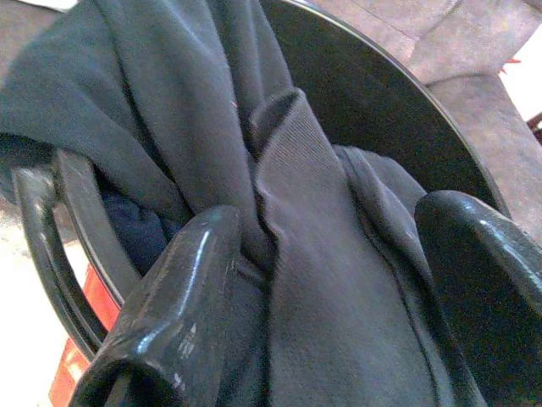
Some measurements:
Prompt: distance from camera to the point at (323, 280)?
Response: 12.6 cm

Prompt: What's the depth to the point at (453, 214)?
Response: 8.3 cm

Prompt: State how much farther from the camera the dark clothes located at (322, 281) is than the point at (537, 379).
Response: 6.8 cm

